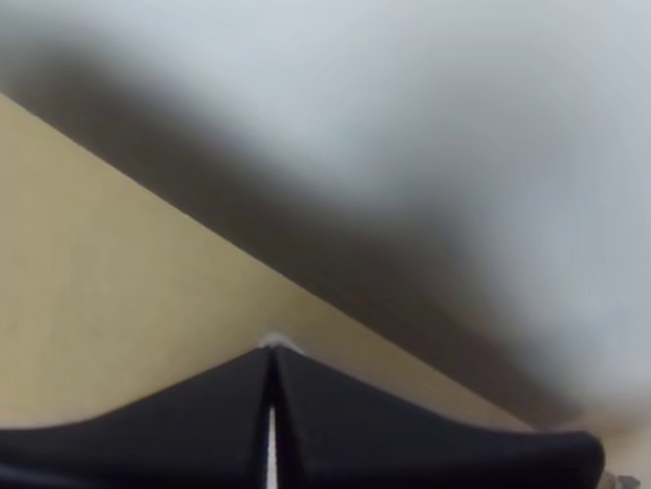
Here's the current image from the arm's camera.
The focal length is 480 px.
- measured distance the point at (34, 297) to the point at (367, 304) (cm): 54.0
- depth reading for the point at (34, 297) (cm): 20.1
- the point at (564, 345) or the point at (209, 195) in front: point at (209, 195)
- the point at (367, 304) observed depth (cm): 69.8
- camera range to the point at (272, 321) (cm): 29.7
- the point at (102, 52) z distance from camera (cm): 42.5
